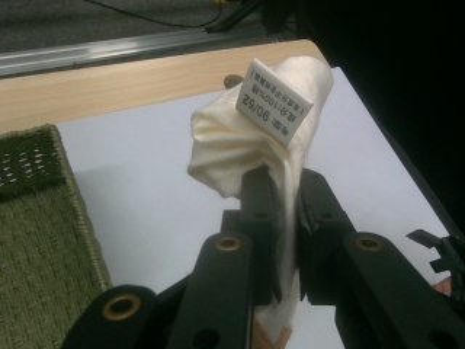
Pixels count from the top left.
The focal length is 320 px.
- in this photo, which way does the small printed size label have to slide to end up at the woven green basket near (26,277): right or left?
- left
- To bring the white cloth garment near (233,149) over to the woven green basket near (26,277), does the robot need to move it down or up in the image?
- down
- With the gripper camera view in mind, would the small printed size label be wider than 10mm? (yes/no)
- yes
